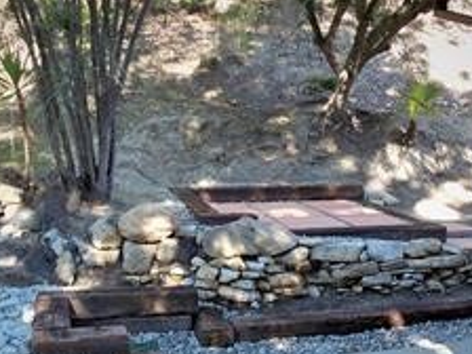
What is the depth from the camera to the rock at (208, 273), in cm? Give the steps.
Edge pixels: (195, 270), (218, 273)
True size across the line of sight ≈ 19.2 cm
Size in pixels = √((218 − 195)² + (273 − 270)²) = 23 px
Focal length ≈ 730 px
Depth = focal length × true size / size in pixels = 730 × 19.2 / 23 = 609.4 cm
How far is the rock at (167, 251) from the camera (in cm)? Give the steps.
Edge pixels: (167, 238), (167, 264)
True size across the line of sight ≈ 19.3 cm
Size in pixels = 264 − 238 = 26 px
Depth = focal length × true size / size in pixels = 730 × 19.3 / 26 = 541.9 cm
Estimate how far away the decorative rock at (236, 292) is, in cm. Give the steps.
Edge pixels: (217, 291), (259, 299)
True size across the line of sight ≈ 30.8 cm
Size in pixels = √((259 − 217)² + (299 − 291)²) = 43 px
Depth = focal length × true size / size in pixels = 730 × 30.8 / 43 = 522.9 cm
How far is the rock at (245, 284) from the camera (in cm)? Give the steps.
Edge pixels: (231, 283), (255, 285)
True size across the line of sight ≈ 17.2 cm
Size in pixels = √((255 − 231)² + (285 − 283)²) = 24 px
Depth = focal length × true size / size in pixels = 730 × 17.2 / 24 = 523.2 cm
